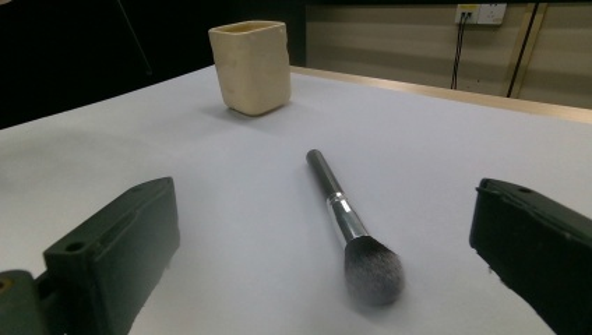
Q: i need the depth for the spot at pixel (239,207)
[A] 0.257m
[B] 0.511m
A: A
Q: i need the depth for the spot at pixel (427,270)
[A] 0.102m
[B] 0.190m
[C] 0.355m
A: B
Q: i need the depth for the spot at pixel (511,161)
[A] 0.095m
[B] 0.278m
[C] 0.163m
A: B
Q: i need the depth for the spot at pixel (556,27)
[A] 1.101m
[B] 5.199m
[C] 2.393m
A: A
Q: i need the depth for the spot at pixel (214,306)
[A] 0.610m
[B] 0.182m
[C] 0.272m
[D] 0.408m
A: B
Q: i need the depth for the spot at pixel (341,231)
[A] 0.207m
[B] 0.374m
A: A
